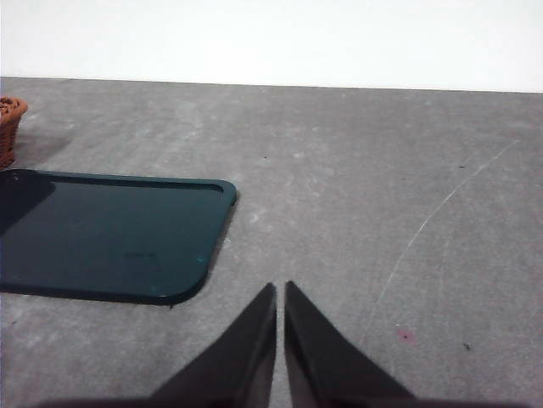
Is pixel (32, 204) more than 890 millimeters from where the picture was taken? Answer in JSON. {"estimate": false}
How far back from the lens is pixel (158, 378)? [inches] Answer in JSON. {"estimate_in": 8.8}
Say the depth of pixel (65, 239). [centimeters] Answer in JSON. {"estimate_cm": 32.8}
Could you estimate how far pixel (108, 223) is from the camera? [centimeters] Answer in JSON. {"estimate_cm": 34.7}
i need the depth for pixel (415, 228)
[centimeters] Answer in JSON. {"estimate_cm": 34.4}
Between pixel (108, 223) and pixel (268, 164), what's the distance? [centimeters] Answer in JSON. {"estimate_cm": 18.5}
